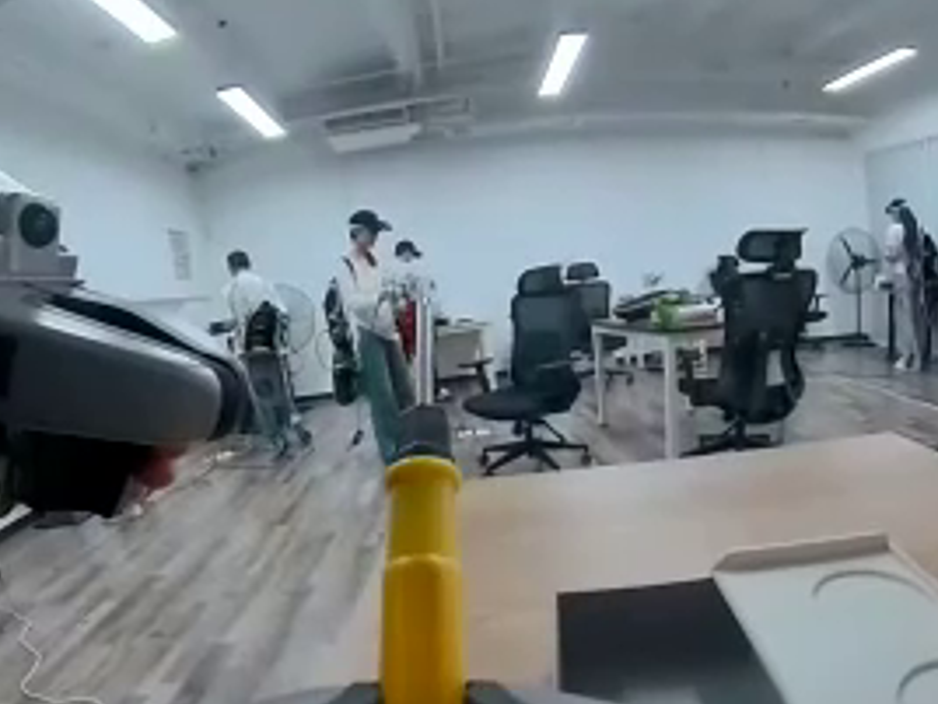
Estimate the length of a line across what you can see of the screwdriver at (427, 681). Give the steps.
Real size ≈ 2.0 cm
Edge pixels: (379, 681), (467, 681)
Size in the image = 467 - 379 = 88 px
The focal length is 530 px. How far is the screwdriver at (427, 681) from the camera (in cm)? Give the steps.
Depth = focal length * real size / size in the image = 530 * 2.0 / 88 = 12.0 cm
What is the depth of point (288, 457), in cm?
394.0
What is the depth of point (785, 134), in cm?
473.4
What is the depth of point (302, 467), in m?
3.662
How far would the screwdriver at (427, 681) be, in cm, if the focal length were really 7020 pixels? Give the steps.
Depth = focal length * real size / size in the image = 7020 * 2.0 / 88 = 159.5 cm
